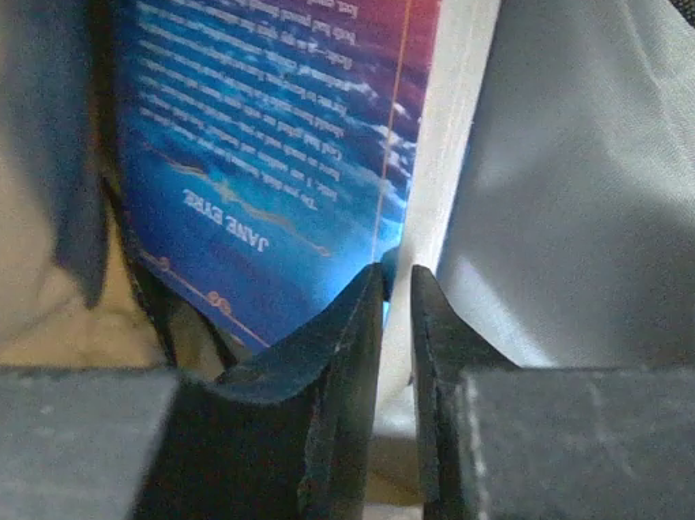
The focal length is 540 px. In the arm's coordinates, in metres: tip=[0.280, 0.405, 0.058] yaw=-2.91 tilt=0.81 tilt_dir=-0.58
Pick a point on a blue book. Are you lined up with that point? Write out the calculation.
Blue book: at (269, 119)
Going straight down, the gripper lands at: (429, 259)
Gap right in the image ≈ -0.039 m
Gap up in the image ≈ 0.042 m
Image right, in the arm's axes = (cos(yaw), sin(yaw)) = (cos(-2.91), sin(-2.91)) = (-0.973, -0.230)
Image up, in the arm's axes = (-sin(yaw), cos(yaw)) = (0.230, -0.973)
Move = gap right × image right + gap up × image up = -0.039 × (-0.973, -0.230) + 0.042 × (0.230, -0.973) = (0.048, -0.032) m
New position = tip + move = (0.280, 0.405) + (0.048, -0.032) = (0.328, 0.373) m
Length of the move = √(0.048² + (-0.032)²) = 0.058 m
Lined up (within 0.02 m)? 0.058 ≥ 0.02, so no
